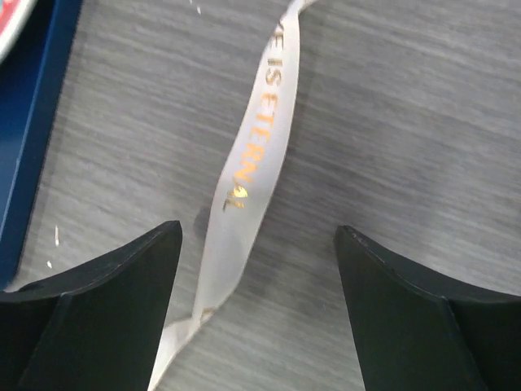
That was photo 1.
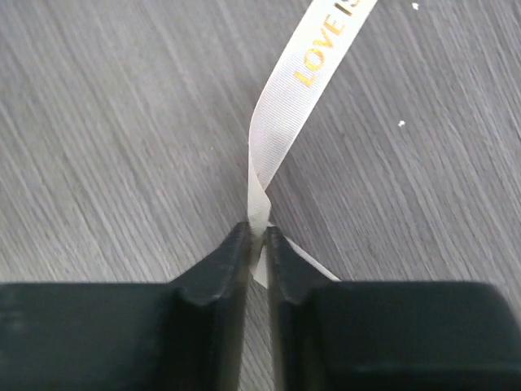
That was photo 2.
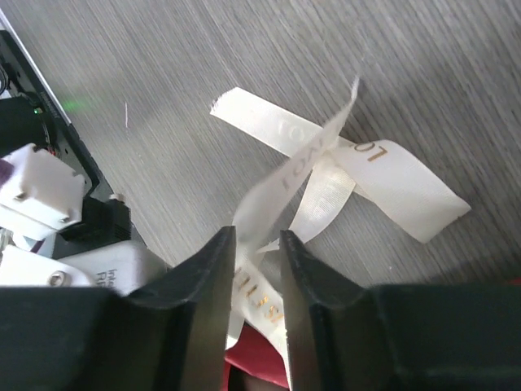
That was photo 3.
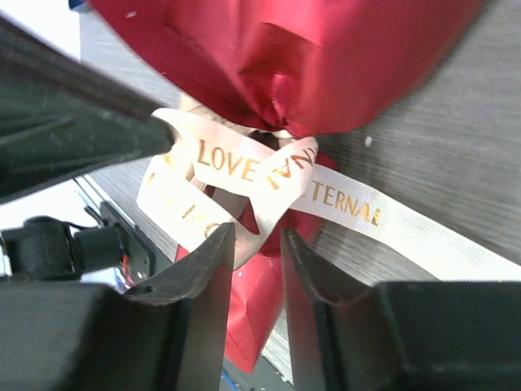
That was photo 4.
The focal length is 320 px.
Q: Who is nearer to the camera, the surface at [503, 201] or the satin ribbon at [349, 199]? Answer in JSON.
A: {"answer": "surface at [503, 201]"}
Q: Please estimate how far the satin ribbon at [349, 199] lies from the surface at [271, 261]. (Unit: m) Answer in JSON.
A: {"answer_m": 0.051}
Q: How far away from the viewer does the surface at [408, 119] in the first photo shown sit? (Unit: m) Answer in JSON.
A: {"answer_m": 0.144}
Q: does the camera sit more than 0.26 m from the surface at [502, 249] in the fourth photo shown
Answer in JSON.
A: {"answer": false}
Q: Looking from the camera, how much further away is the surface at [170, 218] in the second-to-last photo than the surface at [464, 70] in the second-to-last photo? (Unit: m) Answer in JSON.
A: {"answer_m": 0.176}
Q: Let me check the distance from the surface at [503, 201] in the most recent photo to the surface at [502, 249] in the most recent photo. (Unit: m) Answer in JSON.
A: {"answer_m": 0.020}
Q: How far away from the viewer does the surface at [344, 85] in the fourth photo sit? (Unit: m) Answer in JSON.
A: {"answer_m": 0.117}
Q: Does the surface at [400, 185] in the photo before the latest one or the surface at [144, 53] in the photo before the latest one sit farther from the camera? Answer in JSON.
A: {"answer": "surface at [144, 53] in the photo before the latest one"}
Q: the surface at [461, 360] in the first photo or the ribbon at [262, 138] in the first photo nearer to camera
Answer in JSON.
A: {"answer": "surface at [461, 360] in the first photo"}
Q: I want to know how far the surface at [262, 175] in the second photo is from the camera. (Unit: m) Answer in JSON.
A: {"answer_m": 0.152}
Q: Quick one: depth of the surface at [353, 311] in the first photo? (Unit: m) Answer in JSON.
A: {"answer_m": 0.122}
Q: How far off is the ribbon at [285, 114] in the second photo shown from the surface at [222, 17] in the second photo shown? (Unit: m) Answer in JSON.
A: {"answer_m": 0.054}
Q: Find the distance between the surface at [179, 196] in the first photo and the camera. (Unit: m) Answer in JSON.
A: {"answer_m": 0.164}
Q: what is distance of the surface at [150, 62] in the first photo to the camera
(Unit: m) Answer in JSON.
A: {"answer_m": 0.162}
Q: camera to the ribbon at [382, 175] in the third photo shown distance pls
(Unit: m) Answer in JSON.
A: {"answer_m": 0.160}
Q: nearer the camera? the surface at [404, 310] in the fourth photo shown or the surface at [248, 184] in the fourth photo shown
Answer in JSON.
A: {"answer": "surface at [404, 310] in the fourth photo shown"}
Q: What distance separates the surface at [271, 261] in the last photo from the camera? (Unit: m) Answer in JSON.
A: {"answer_m": 0.159}
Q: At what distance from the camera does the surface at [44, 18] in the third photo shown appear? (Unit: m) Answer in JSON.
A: {"answer_m": 0.297}
